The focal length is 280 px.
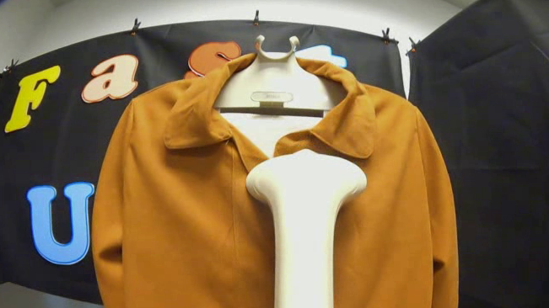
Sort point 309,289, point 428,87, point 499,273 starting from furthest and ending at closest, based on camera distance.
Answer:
point 428,87 > point 499,273 > point 309,289

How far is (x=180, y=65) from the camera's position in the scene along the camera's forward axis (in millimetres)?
928

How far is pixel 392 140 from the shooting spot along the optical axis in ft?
1.016

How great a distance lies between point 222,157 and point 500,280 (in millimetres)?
662

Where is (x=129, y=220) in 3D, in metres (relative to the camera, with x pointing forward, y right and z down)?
(0.279, -0.169, 0.077)

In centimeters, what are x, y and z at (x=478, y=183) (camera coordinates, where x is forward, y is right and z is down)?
(59.7, 54.4, 5.6)

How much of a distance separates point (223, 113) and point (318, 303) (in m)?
0.268

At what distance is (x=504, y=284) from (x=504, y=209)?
21.1 cm

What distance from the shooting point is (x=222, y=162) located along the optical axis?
0.290 metres

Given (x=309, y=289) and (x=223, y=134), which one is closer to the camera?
(x=309, y=289)

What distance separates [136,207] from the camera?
0.933 ft

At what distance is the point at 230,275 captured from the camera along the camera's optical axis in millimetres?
253

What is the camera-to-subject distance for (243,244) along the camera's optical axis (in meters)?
0.263

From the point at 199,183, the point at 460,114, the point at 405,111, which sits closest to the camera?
the point at 199,183

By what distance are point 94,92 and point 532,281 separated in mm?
1426

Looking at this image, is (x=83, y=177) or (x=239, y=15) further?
(x=239, y=15)

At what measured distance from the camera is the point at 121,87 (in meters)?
0.872

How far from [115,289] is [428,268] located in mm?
374

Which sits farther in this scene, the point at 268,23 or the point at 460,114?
the point at 268,23

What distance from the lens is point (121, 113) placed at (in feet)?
2.781

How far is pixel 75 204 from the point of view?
73.3 centimetres

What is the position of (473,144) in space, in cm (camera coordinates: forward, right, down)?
(65.0, 56.0, -6.9)

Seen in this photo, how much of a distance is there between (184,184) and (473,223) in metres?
0.701
